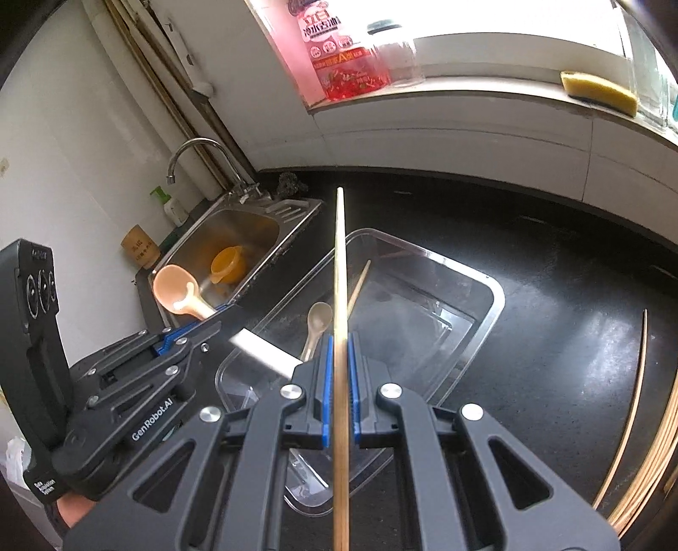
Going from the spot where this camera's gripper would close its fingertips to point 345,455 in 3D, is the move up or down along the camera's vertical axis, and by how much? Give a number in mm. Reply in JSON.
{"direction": "down", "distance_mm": 37}

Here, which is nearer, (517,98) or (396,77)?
(517,98)

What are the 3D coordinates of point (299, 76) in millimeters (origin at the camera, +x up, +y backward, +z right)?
(358, -356, -73)

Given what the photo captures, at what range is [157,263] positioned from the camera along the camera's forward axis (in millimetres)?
706

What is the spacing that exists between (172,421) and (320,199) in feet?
1.51

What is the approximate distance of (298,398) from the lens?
0.08 m

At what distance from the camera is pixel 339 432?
3.72 inches

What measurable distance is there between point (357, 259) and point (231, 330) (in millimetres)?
211

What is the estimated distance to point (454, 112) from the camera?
0.852ft

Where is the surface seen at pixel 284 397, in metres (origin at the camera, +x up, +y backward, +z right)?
(-0.039, -0.076, -0.018)

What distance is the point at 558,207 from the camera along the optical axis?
241mm

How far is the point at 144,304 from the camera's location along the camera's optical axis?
57.0cm

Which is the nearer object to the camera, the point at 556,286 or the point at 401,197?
the point at 556,286

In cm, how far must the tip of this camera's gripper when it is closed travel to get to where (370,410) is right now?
5.6

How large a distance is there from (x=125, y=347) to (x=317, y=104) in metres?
0.47

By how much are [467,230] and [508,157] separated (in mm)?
118

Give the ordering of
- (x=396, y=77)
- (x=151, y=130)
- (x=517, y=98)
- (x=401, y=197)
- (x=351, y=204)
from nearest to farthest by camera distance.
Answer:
(x=517, y=98) → (x=396, y=77) → (x=401, y=197) → (x=351, y=204) → (x=151, y=130)

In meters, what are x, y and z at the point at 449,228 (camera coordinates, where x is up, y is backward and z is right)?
(0.067, -0.330, 0.149)

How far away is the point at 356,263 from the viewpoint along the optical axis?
0.33m

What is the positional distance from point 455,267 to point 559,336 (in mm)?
138

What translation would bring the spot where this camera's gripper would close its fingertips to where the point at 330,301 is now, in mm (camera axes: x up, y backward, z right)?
(6, -196, -14)

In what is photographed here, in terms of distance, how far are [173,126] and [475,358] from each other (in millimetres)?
995

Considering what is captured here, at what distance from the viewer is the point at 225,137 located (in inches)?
23.96

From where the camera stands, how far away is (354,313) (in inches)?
11.96

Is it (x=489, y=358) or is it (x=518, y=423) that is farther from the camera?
(x=489, y=358)

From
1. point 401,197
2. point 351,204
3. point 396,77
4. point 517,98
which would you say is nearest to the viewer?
point 517,98

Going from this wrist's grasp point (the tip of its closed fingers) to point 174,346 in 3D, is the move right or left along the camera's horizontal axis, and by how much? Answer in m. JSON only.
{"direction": "left", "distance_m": 0.087}
